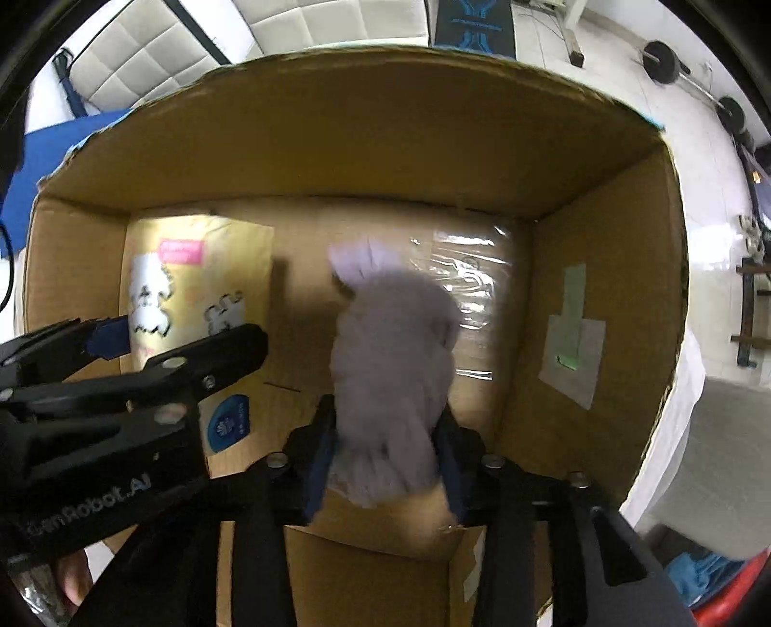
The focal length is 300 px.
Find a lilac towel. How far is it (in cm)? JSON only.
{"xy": [400, 327], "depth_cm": 11.2}
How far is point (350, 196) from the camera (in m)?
0.150
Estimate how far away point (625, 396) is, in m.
0.061
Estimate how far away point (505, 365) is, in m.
0.141
